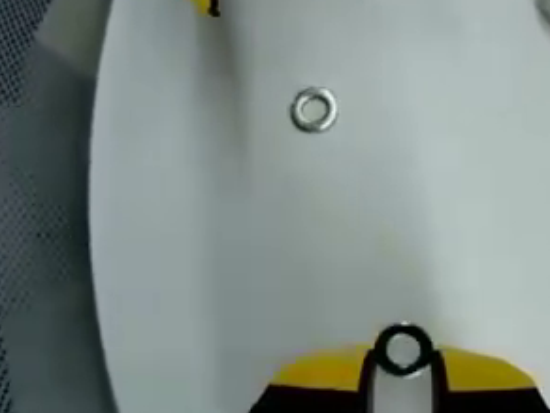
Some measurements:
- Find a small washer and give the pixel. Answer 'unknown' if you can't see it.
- (404, 351)
